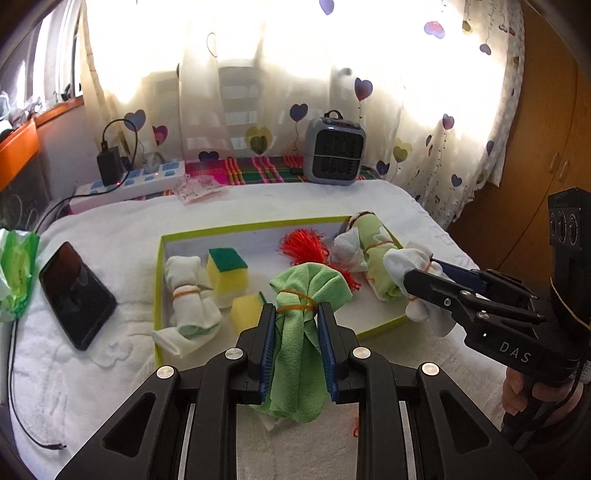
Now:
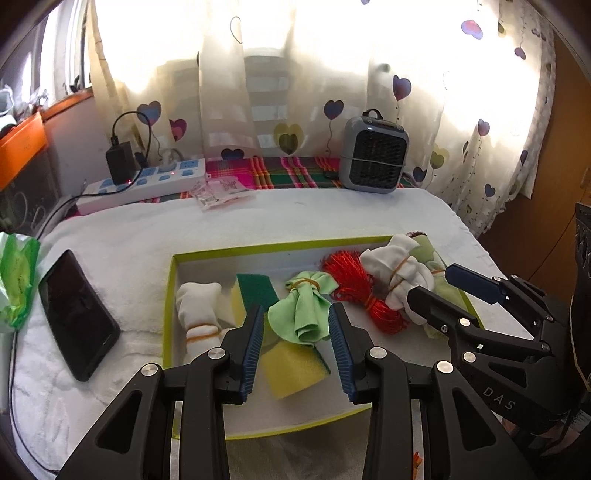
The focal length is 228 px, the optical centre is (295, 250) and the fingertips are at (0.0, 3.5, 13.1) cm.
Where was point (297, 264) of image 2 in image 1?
[263, 241]
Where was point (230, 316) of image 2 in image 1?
[207, 280]
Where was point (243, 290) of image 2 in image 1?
[216, 259]
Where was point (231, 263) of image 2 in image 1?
[209, 241]
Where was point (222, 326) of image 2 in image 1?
[201, 288]
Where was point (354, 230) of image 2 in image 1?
[314, 213]
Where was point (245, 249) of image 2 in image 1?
[220, 228]
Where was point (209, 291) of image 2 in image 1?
[191, 262]
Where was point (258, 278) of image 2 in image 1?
[228, 250]
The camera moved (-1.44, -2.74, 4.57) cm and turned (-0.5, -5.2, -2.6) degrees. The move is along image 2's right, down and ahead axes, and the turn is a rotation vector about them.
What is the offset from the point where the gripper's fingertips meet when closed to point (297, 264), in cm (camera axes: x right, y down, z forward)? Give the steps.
Same point in image 1: (263, 241)
Lens distortion: small
With the camera's turn undone = (263, 241) rotated by (0.5, 5.2, 2.6) degrees = (284, 238)
Disparity in y = 238 - 264 = -26 px
Pixels from centre = 238 - 250 = -12 px
Depth = (focal length * move down - pixels from centre * move ahead) / disparity = (228 * (-2.74) - (-12) * 4.57) / (-26) = (-624.72 - (-54.84)) / (-26) = -569.88 / (-26) = 21.9 cm
Right of the camera = (x - centre x) * depth / focal length = (297 - 295) * 21.9 / 228 = 0.2 cm
Down from the camera = (y - centre y) * depth / focal length = (264 - 250) * 21.9 / 228 = 1.3 cm
Offset = (right, down, depth) - fingertips = (0.2, 1.3, 21.9) - (0.0, 3.5, 13.1) = (0.2, -2.2, 8.8) cm
Would the fingertips close on that exact spot? no
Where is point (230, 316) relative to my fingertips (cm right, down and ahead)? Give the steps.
Same point in image 1: (207, 280)
Lens distortion: small
With the camera's turn undone = (207, 280) rotated by (0.5, 5.2, 2.6) degrees = (229, 274)
Disparity in y = 274 - 316 = -42 px
Pixels from centre = 274 - 250 = 24 px
Depth = (focal length * move down - pixels from centre * move ahead) / disparity = (228 * (-2.74) - 24 * 4.57) / (-42) = (-624.72 - 109.68) / (-42) = -734.4 / (-42) = 17.5 cm
Right of the camera: about -5.3 cm
Down from the camera: about 5.3 cm
Offset = (right, down, depth) - fingertips = (-5.3, 5.3, 17.5) - (0.0, 3.5, 13.1) = (-5.3, 1.8, 4.4) cm
Would the fingertips close on that exact spot? no
